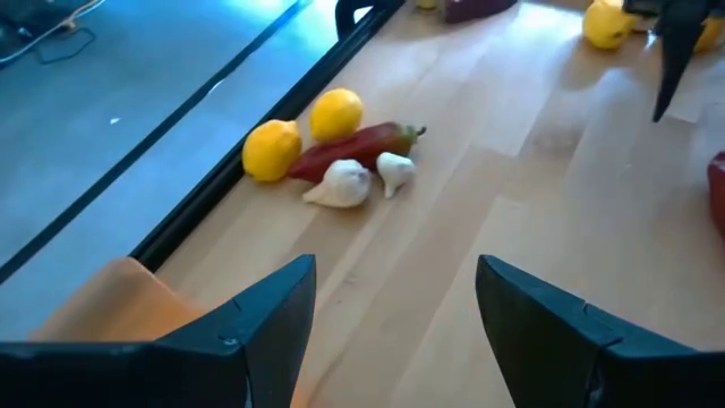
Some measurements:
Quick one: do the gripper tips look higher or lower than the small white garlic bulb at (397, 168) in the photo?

In the photo, the gripper tips appear lower than the small white garlic bulb at (397, 168).

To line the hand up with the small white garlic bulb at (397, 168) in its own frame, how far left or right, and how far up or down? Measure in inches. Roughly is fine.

Move 1 in to the right and 1 in down.

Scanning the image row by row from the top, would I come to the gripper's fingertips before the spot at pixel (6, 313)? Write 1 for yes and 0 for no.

1.

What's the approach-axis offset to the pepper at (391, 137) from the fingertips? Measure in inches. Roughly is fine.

Looks like 10 in.

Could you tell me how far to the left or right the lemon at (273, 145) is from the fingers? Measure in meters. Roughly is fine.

Roughly 0.10 m to the left.

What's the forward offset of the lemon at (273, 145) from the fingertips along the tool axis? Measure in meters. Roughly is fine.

0.26 m in the pointing direction.

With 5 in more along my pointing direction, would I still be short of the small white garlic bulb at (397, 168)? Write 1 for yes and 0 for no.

1

